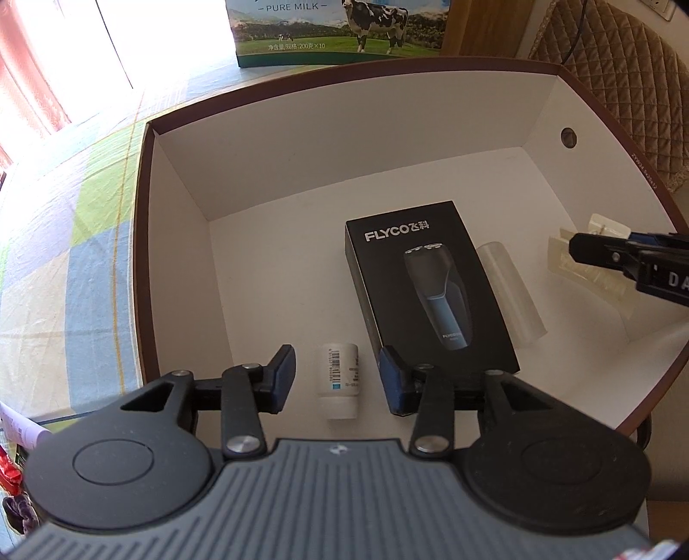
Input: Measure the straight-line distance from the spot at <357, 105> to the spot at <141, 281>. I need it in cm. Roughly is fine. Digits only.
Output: 17
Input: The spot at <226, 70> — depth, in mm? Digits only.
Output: 373
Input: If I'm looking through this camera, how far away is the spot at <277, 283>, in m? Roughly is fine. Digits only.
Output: 0.24
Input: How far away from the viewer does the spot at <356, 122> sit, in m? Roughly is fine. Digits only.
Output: 0.22
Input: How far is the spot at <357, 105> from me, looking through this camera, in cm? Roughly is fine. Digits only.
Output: 20
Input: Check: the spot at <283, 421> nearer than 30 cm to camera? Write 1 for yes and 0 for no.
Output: 1
